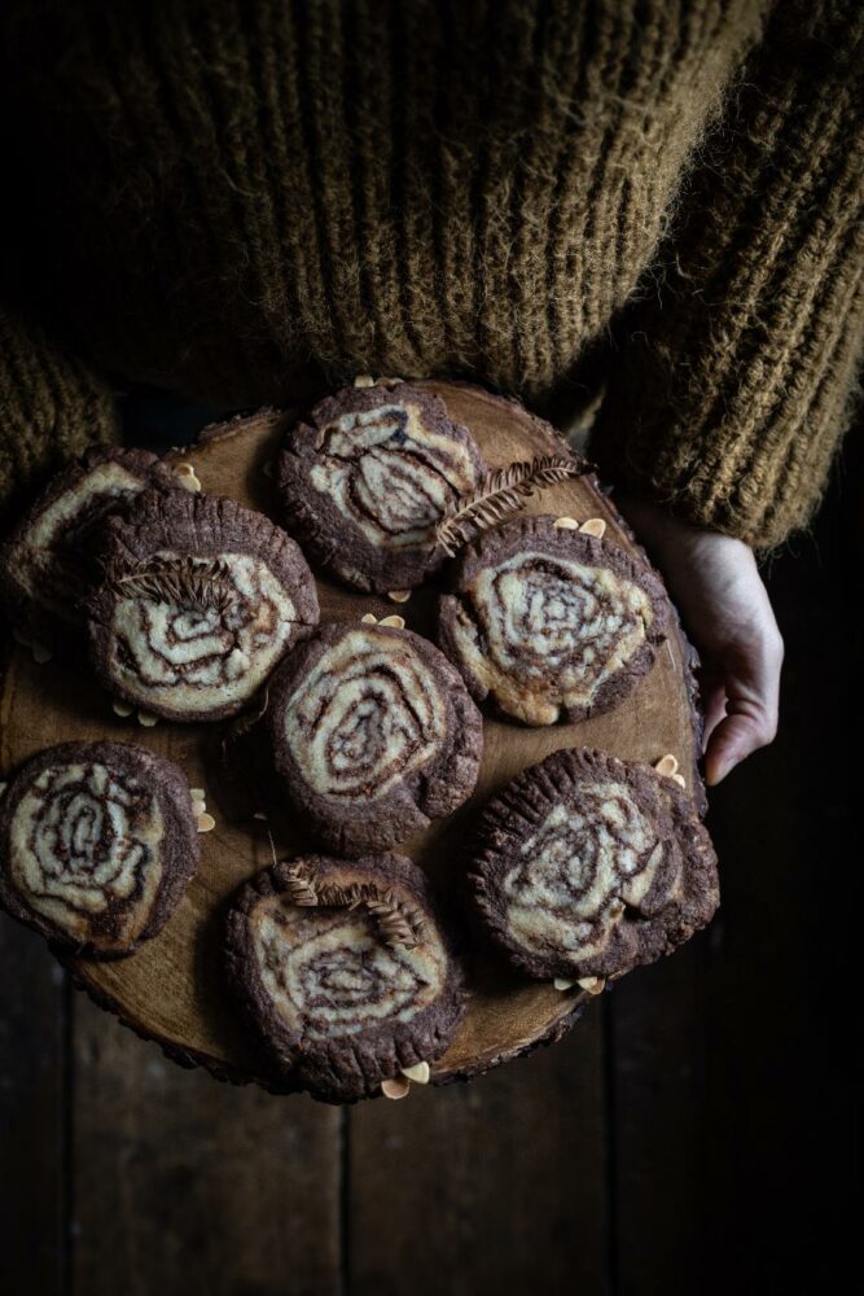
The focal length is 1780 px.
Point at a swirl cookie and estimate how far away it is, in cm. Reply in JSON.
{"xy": [343, 972], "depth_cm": 59.8}
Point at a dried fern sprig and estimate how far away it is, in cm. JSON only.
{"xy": [500, 497], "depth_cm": 61.3}
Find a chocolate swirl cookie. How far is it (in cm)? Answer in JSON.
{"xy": [593, 866], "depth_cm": 59.9}
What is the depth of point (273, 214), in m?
0.564
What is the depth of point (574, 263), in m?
0.592
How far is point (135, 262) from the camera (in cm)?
58.6
